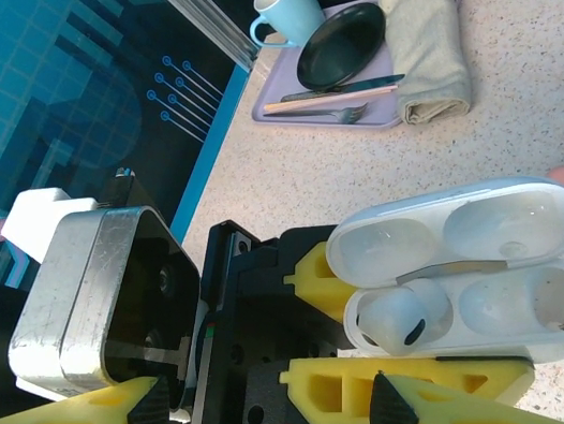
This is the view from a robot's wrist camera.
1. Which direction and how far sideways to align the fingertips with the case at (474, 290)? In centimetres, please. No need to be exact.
right by 5 cm
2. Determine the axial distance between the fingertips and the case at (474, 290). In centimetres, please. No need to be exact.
about 2 cm
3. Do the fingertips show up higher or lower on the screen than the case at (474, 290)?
lower
